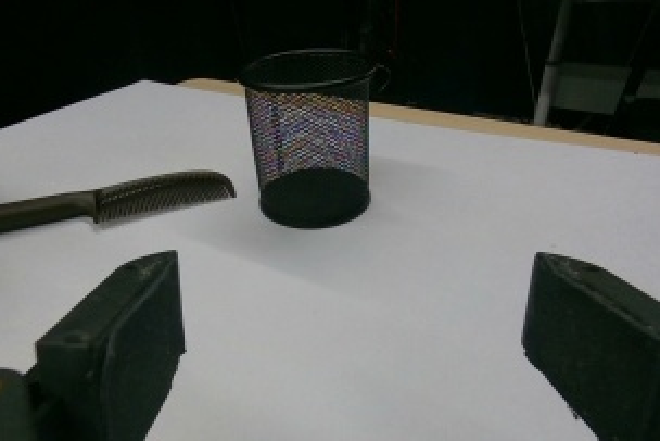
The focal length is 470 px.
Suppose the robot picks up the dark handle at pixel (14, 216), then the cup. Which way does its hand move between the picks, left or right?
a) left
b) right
b
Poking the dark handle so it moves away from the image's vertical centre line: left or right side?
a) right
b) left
a
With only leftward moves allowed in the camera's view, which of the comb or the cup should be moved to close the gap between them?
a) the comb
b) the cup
b
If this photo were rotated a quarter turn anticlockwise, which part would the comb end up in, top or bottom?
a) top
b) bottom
b
